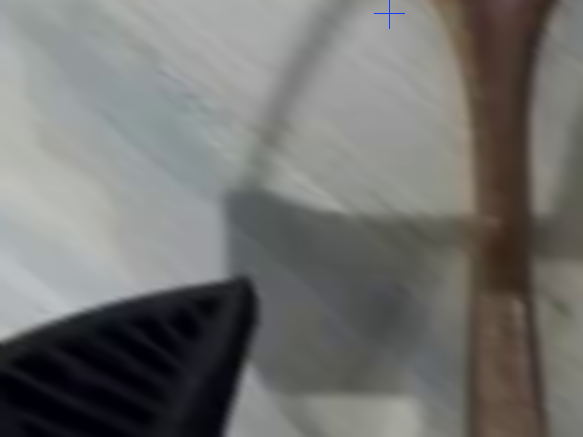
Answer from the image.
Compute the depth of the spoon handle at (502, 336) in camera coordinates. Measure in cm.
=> The spoon handle at (502, 336) sits about 23.6 cm away.
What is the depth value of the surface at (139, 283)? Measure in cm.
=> It's 27.8 cm away.
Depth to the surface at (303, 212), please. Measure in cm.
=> It's 25.8 cm away.
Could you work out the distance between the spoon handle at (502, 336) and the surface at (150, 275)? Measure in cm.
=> I get 9.4 cm.
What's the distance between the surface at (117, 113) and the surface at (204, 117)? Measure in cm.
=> roughly 2.3 cm
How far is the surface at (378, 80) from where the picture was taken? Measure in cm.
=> The camera is 24.2 cm from the surface at (378, 80).
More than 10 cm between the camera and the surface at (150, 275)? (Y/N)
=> Y.
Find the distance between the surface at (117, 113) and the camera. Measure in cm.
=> Roughly 26.6 cm from the viewpoint.
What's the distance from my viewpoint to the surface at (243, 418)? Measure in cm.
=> I'd estimate 28.2 cm.
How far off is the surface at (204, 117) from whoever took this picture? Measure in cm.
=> Around 25.8 cm.
